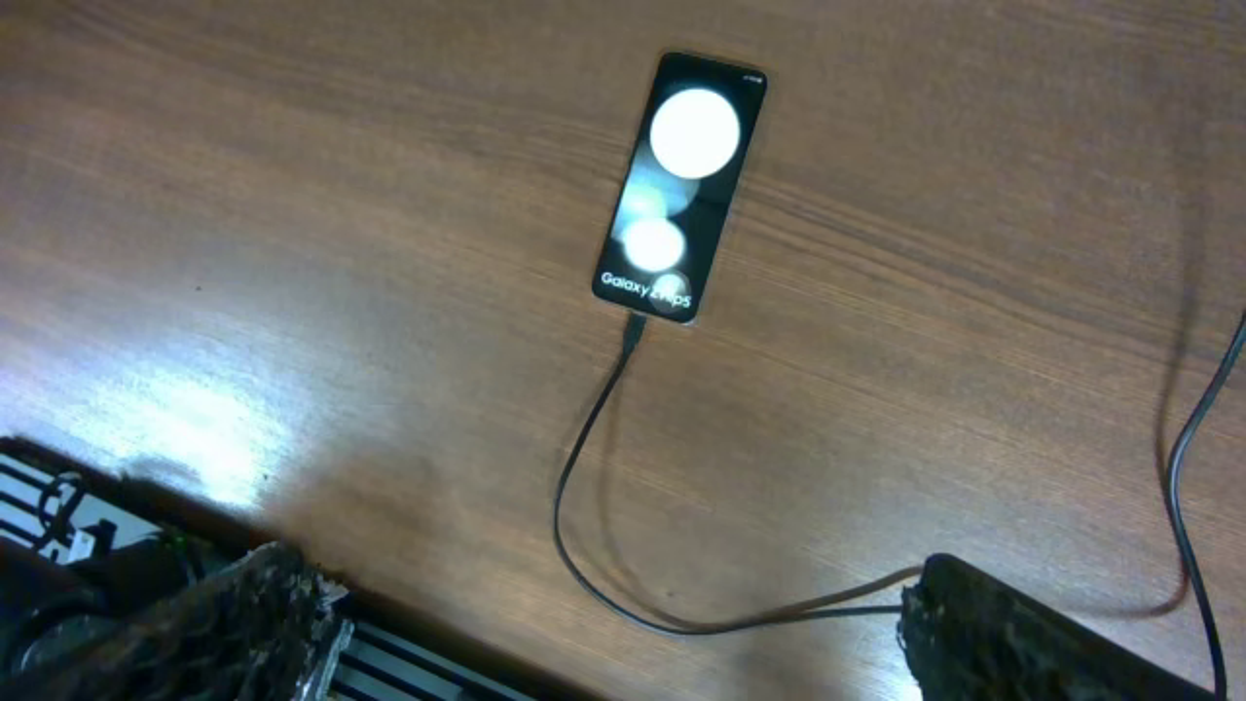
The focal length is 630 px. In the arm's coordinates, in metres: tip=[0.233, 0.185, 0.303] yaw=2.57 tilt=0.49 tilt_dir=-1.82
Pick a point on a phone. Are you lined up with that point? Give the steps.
Phone: pixel (707, 94)
Spot straight below the gripper: (702, 423)
Offset right in the picture ≈ 0.004 m
Offset up in the picture ≈ 0.210 m
Picture right, in the arm's axes = (cos(yaw), sin(yaw)) = (cos(2.57), sin(2.57)) = (-0.841, 0.541)
Picture up, in the arm's axes = (-sin(yaw), cos(yaw)) = (-0.541, -0.841)
Move = offset right × picture right + offset up × picture up = 0.004 × (-0.841, 0.541) + 0.210 × (-0.541, -0.841) = (-0.117, -0.174) m
New position = tip + move = (0.233, 0.185) + (-0.117, -0.174) = (0.116, 0.011) m
Length of the move = √((-0.117)² + (-0.174)²) = 0.210 m
Lined up (within 0.02 m)? 0.210 ≥ 0.02, so no
